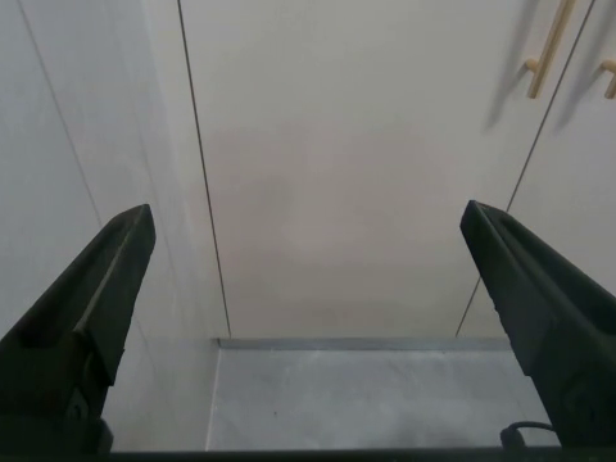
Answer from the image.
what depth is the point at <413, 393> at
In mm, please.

roughly 769 millimeters

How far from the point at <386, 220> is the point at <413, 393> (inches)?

roughly 15.2 inches

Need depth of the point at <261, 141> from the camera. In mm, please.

roughly 469 millimeters

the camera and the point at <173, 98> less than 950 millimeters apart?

yep

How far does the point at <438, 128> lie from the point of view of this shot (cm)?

roughly 48.0 centimeters

